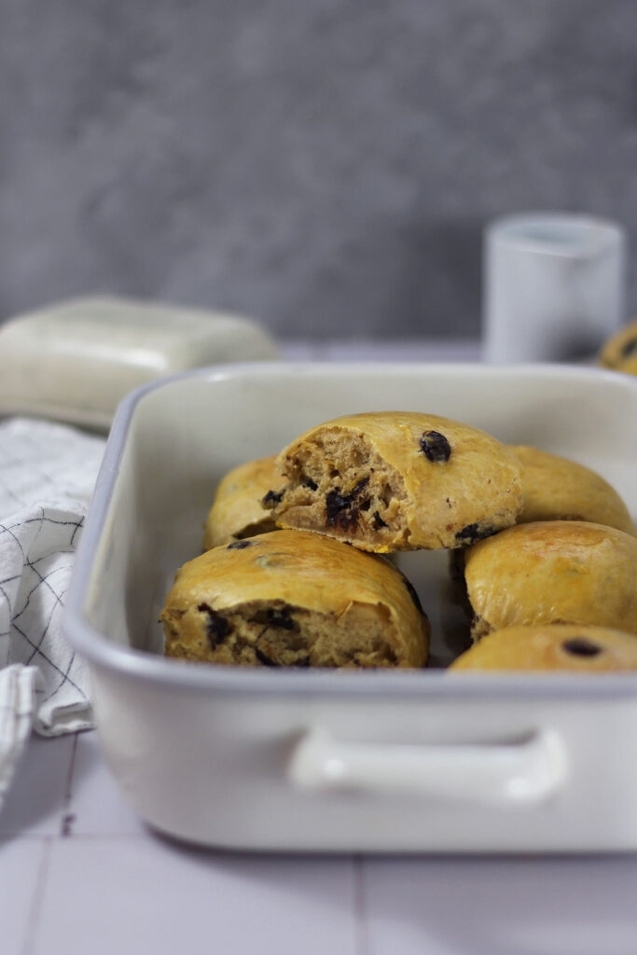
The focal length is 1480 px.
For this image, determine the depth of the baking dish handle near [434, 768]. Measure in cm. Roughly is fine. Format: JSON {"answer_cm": 41}
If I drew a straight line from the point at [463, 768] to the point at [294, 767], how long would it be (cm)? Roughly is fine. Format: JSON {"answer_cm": 5}
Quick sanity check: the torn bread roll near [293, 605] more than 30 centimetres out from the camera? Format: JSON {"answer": true}
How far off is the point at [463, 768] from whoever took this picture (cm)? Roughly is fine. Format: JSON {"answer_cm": 41}
